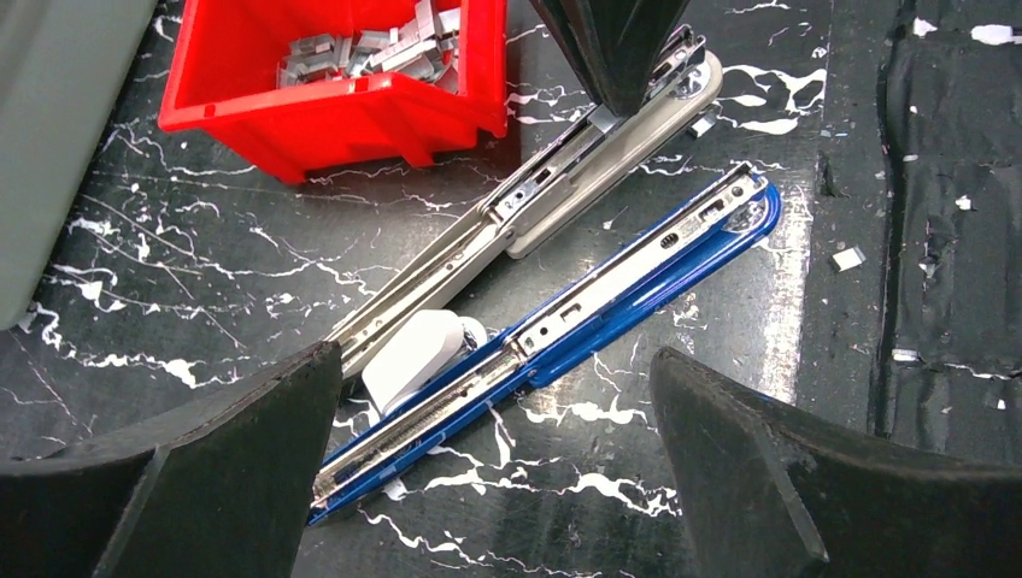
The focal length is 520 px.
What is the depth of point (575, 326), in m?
0.239
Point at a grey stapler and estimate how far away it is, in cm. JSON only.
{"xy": [580, 169], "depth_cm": 27.0}
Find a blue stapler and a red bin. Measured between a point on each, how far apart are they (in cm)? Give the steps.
Blue stapler: pixel (601, 290), depth ≈ 24.1 cm
Red bin: pixel (350, 119), depth ≈ 27.3 cm
Gap across the image ≈ 15.5 cm
Depth gap = 27.3 - 24.1 = 3.2 cm
Total distance = sqrt(gap across the image^2 + depth gap^2) = sqrt(15.5^2 + 3.2^2) = 15.8 cm
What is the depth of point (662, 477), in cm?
23.8
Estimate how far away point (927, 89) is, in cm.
25.5
